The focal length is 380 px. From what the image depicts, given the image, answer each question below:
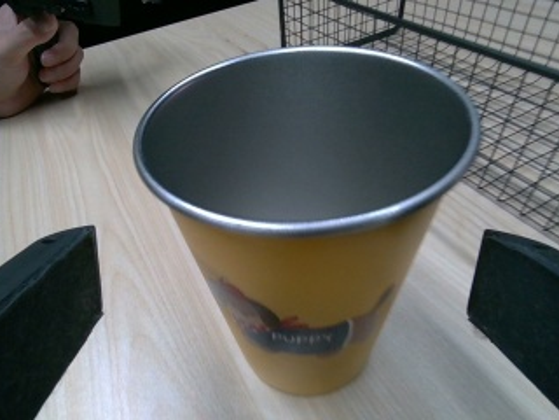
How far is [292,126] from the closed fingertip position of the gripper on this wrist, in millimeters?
47

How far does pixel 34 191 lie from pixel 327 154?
0.754 ft

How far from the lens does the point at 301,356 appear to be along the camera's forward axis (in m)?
0.12

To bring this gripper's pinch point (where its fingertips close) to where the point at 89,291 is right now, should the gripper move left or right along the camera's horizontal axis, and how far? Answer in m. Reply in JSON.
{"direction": "left", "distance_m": 0.042}

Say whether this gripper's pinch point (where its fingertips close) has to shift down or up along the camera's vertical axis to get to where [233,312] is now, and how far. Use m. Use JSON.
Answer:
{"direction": "down", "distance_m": 0.024}

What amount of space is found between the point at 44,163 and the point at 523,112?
36.7 centimetres

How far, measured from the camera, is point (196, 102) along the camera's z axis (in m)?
0.12

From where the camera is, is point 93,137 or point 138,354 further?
point 93,137

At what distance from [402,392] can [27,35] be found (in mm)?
347

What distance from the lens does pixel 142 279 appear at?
0.661 ft

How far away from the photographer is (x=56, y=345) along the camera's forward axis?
7.0 cm

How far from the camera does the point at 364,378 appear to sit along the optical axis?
16.1 centimetres

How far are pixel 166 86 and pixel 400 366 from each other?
1.065 ft

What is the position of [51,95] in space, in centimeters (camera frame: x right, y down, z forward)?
(-23.9, -12.0, 37.7)

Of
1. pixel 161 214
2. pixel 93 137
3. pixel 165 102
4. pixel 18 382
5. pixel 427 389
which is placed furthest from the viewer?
pixel 93 137

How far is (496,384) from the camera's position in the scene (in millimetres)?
157

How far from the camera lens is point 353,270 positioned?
8.5cm

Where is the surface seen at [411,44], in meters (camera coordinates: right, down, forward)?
(0.133, -0.168, 0.396)

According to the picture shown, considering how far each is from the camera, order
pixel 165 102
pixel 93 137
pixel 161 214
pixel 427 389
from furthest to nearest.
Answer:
pixel 93 137 → pixel 161 214 → pixel 427 389 → pixel 165 102

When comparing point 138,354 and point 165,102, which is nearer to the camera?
point 165,102

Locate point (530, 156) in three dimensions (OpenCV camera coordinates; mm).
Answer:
(159, -34, 255)

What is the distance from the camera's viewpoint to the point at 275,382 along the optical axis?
0.15 metres

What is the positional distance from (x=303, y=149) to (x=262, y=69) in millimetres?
33

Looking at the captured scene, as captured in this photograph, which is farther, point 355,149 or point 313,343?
point 355,149

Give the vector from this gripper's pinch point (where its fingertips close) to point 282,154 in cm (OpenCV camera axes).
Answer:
(0.2, -2.7, 3.3)

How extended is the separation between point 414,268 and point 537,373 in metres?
0.12

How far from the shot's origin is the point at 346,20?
0.47 metres
